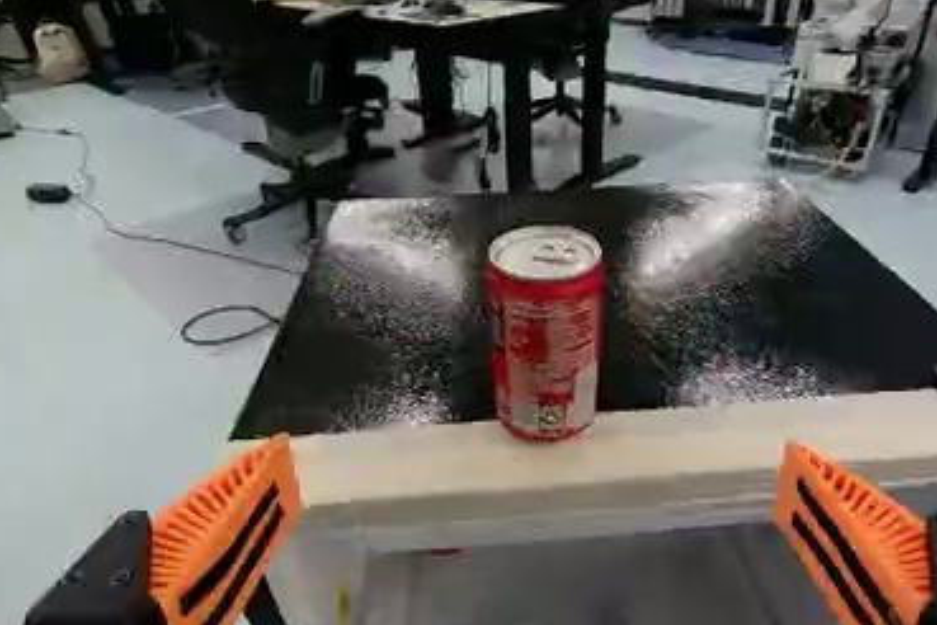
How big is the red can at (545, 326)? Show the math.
Physical size ≈ 11.0 cm
Edges: (545, 227), (545, 440)
Size in pixels = 440 − 227 = 213 px
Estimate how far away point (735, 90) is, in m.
4.088
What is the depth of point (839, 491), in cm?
15.0
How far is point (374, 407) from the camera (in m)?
0.355
